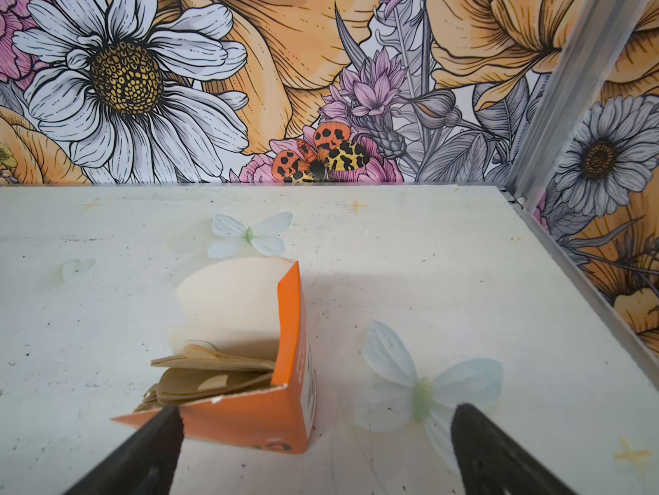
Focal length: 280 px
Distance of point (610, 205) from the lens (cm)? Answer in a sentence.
It's about 32.8cm away.
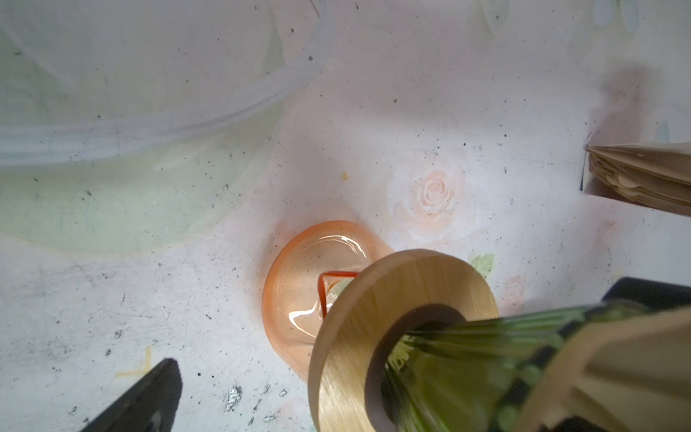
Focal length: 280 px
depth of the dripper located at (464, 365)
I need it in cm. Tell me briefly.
Roughly 8.1cm.
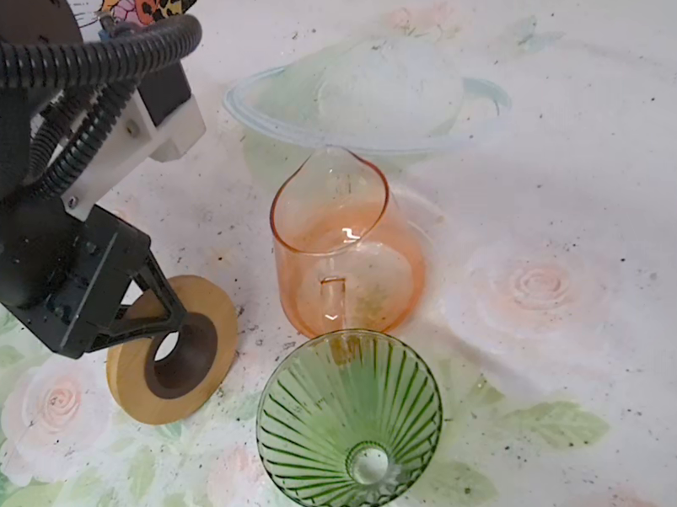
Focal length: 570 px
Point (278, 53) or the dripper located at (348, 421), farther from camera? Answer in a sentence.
It would be point (278, 53).
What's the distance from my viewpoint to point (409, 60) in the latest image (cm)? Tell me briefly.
57.0cm, roughly.
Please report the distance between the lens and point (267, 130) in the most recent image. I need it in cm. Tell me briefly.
About 56.2cm.
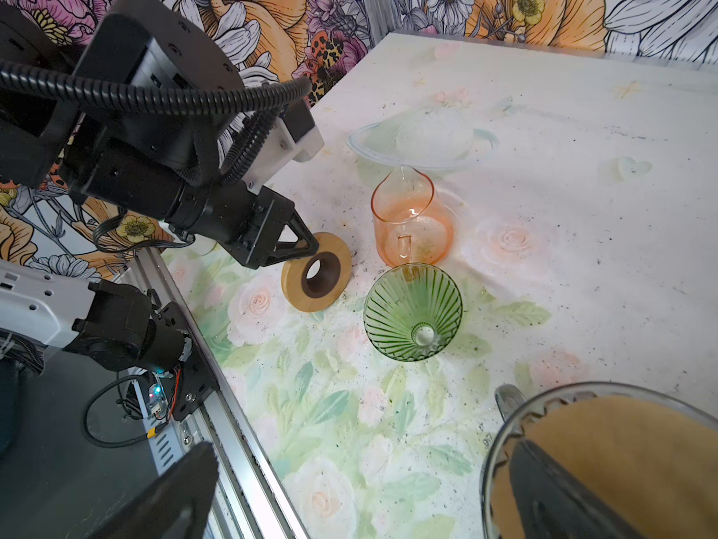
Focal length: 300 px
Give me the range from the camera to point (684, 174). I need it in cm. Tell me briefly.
Looks like 33.9cm.
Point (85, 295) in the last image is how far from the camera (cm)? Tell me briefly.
Somewhere near 34.0cm.
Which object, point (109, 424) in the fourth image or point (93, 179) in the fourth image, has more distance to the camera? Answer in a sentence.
It's point (109, 424) in the fourth image.
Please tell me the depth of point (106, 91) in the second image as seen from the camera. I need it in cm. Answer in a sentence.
Its depth is about 13.9cm.
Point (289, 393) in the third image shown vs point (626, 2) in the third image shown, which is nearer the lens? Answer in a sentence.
That's point (289, 393) in the third image shown.
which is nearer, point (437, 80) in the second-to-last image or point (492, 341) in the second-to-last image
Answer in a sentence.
The nearer one is point (492, 341) in the second-to-last image.
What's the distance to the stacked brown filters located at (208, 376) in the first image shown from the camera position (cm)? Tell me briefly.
About 12.3cm.
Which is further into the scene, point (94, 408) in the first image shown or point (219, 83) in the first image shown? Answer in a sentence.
My answer is point (219, 83) in the first image shown.
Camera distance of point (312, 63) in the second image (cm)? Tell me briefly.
Approximately 19.0cm.
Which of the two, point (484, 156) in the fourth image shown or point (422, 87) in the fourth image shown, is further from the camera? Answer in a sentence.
Point (422, 87) in the fourth image shown is farther.
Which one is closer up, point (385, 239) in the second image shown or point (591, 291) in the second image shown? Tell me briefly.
Point (385, 239) in the second image shown, it seems.
